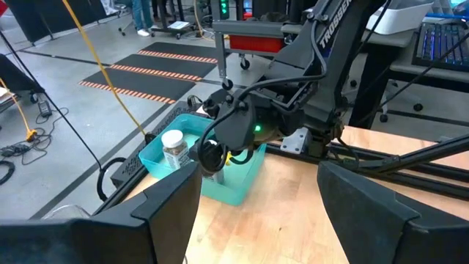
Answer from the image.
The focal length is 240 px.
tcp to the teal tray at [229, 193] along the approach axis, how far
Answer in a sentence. The forward offset of the teal tray at [229, 193] from the gripper's fingertips along the approach axis is 312 mm.
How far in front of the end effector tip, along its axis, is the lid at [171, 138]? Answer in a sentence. The along-axis distance from the fingertips to the lid at [171, 138] works out to 376 mm.
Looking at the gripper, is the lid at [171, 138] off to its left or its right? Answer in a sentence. With the gripper as reference, the lid at [171, 138] sits to the left.
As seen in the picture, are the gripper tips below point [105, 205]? No.
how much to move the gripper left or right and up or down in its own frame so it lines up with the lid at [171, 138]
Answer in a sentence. It's 149 mm left and 125 mm down in the gripper's frame.
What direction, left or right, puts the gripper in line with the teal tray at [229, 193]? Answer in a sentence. To line up with the teal tray at [229, 193], the gripper must shift left.
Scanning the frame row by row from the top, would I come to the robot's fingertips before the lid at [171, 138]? No.
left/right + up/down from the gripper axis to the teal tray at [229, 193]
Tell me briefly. Move 26 mm left and 219 mm down.
